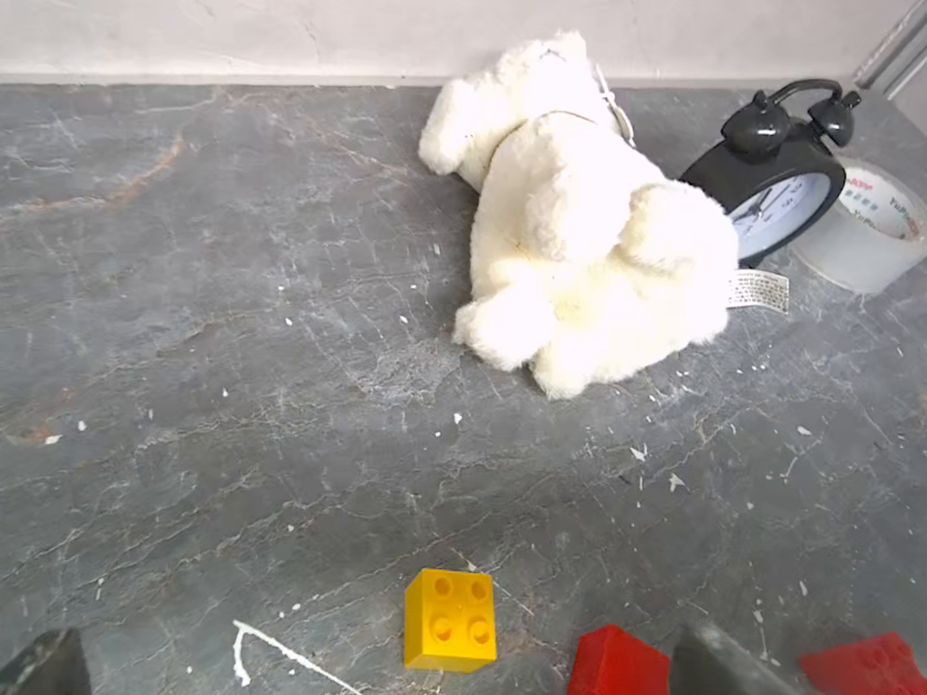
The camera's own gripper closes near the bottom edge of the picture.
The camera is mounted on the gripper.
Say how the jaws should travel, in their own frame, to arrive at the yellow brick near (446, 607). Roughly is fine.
The gripper should go 0.03 m right, 0.13 m down and 0.12 m forward.
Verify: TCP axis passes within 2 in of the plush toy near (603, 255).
No
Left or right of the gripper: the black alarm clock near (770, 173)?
Should be right.
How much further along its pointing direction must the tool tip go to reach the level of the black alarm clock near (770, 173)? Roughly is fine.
0.32 m along the approach axis.
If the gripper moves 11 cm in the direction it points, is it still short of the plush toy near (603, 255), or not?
Yes
